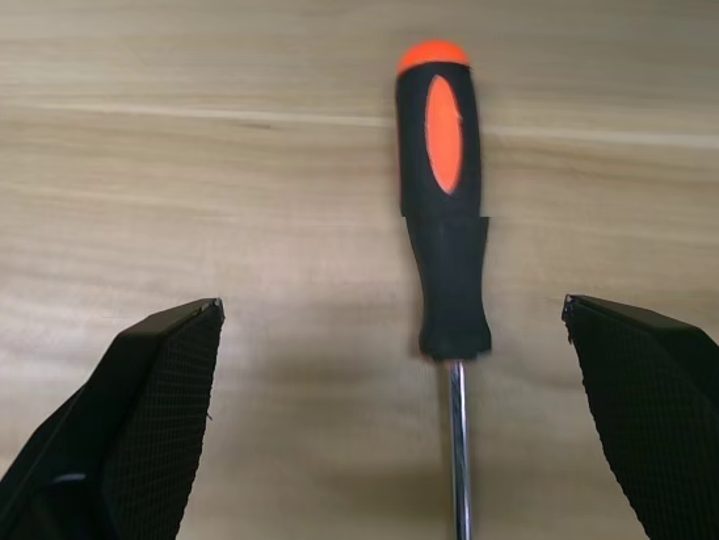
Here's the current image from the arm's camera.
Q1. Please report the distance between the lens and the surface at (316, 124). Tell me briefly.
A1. The depth of the surface at (316, 124) is 0.169m.

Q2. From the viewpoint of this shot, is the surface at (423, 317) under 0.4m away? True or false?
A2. True.

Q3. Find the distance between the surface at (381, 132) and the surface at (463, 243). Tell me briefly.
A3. A straight line from the surface at (381, 132) to the surface at (463, 243) would be 0.047m long.

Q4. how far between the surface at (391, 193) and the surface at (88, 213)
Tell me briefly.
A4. distance from the surface at (391, 193) to the surface at (88, 213) is roughly 0.096m

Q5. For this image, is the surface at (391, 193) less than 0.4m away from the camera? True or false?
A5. True.

